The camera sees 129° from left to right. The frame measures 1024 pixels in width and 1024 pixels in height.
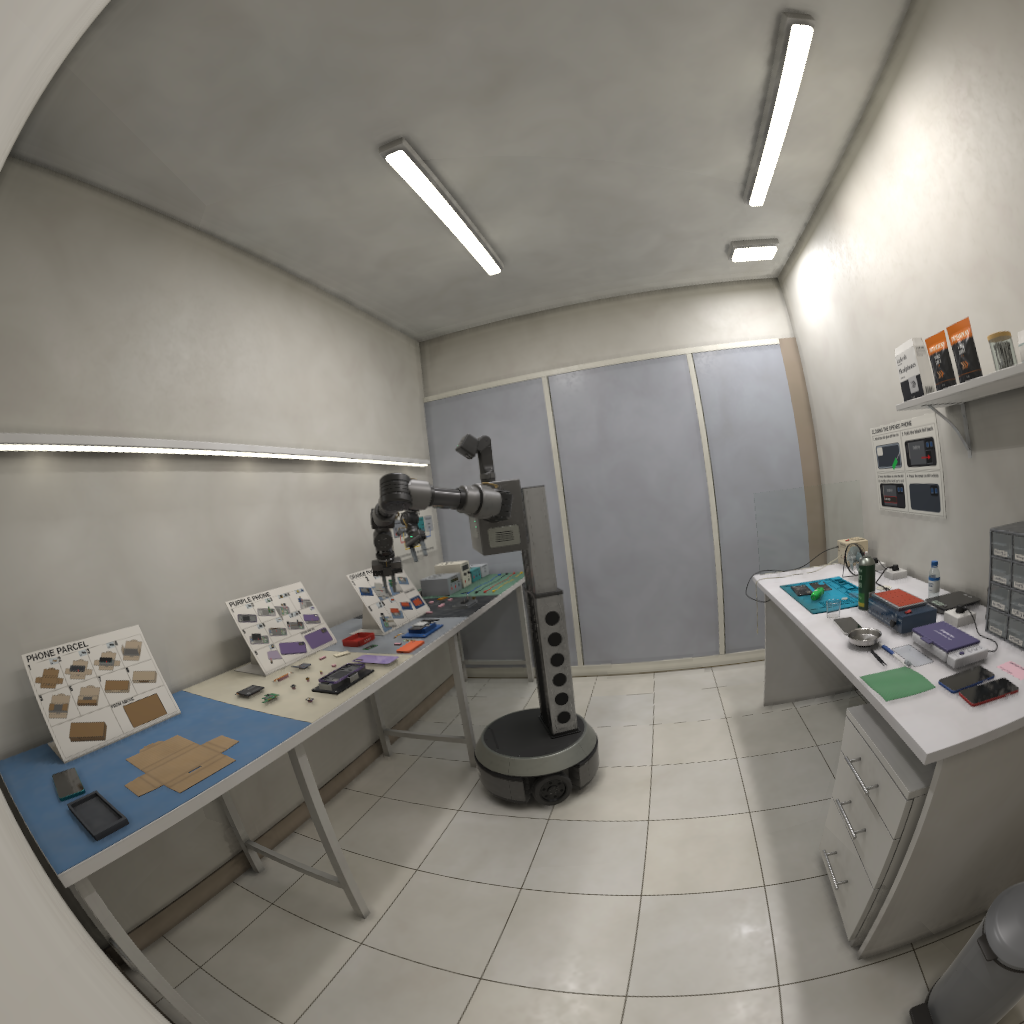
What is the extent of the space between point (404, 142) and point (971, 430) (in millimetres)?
2163

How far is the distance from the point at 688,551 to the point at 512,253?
2091 millimetres

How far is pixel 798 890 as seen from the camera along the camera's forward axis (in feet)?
2.75

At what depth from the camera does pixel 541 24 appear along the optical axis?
0.73 metres

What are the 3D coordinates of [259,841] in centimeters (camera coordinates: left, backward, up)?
(101.0, -127.6, -131.9)

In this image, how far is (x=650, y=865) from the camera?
1.16 m

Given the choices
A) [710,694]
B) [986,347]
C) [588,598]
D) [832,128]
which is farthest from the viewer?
[588,598]

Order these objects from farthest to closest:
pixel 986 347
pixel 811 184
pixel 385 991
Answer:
pixel 811 184
pixel 986 347
pixel 385 991

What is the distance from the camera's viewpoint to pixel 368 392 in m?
2.58

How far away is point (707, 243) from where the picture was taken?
6.858ft

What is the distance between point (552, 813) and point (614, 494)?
1.96 metres

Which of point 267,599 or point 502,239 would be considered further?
point 502,239

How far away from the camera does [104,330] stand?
0.98 metres

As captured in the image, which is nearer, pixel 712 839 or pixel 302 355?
pixel 712 839

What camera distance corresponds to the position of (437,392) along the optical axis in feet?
10.67

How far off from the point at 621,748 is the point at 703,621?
1.15 metres

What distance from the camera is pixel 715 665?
108.10 inches

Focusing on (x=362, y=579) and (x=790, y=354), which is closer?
(x=362, y=579)

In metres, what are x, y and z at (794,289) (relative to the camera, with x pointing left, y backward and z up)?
(-1.796, -2.250, 1.415)

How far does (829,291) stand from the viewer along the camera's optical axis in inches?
70.39

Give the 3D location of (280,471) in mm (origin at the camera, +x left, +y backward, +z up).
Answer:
(1031, -1835, 180)

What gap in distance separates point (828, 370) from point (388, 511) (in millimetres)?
2444

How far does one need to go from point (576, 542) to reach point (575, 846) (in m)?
1.96
